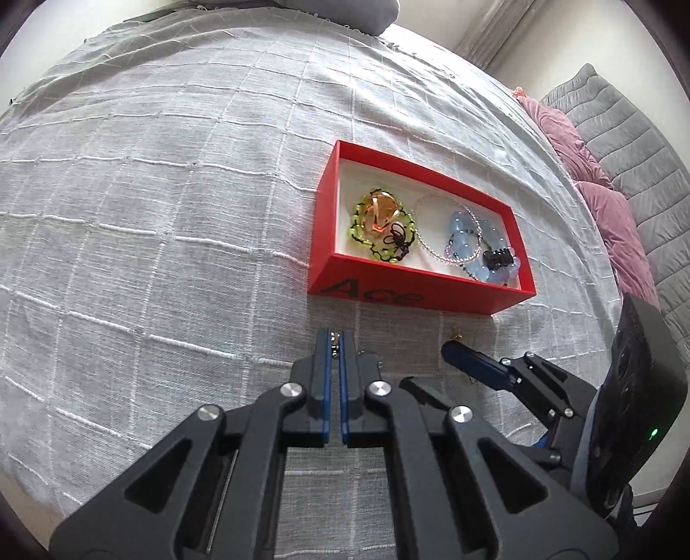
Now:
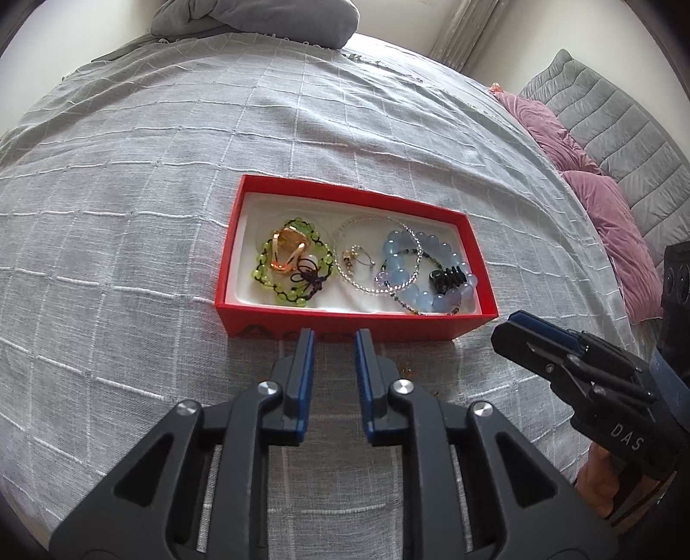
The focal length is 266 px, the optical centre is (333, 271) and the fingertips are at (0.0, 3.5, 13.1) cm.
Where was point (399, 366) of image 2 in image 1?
[452, 332]
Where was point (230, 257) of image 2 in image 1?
[335, 213]
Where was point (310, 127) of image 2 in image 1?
[367, 107]
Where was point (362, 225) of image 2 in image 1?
[432, 203]
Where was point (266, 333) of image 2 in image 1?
[353, 290]
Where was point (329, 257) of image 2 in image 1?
[413, 226]
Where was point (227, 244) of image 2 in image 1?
[322, 202]
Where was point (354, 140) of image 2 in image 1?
[407, 126]
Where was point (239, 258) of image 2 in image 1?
[338, 215]
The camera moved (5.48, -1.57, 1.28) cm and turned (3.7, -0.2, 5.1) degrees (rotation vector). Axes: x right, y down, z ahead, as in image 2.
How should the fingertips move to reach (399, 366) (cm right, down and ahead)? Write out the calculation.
Match in image 1: (452, 332)
Lens distortion: too large to triangulate
Depth by eye ≈ 18.1 cm
Right of the camera ≈ 4.8 cm
Down from the camera ≈ 7.0 cm
From the fingertips = (right, down, depth) - fingertips = (4.8, 7.0, 18.1) - (0.0, 3.5, 13.1) = (4.8, 3.5, 5.0) cm
Between the fingers? no
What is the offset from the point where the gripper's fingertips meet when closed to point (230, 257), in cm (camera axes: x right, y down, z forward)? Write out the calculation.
Match in image 1: (335, 213)
Lens distortion: small
Without the rotation = (335, 213) rotated by (-3.7, 0.2, -5.1) degrees = (332, 231)
Shift in x = 332 - 230 = 102 px
Pixels from centre = 332 - 333 = -1 px
Depth = (focal length × move right - pixels from centre × move ahead) / shift = (266 × 5.48 - (-1) × 1.28) / 102 = (1457.68 - (-1.28)) / 102 = 1458.96 / 102 = 14.3 cm
Right of the camera ≈ -5.9 cm
Down from the camera ≈ -0.8 cm
From the fingertips = (right, down, depth) - fingertips = (-5.9, -0.8, 14.3) - (0.0, 3.5, 13.1) = (-5.9, -4.3, 1.2) cm
Between the fingers? no
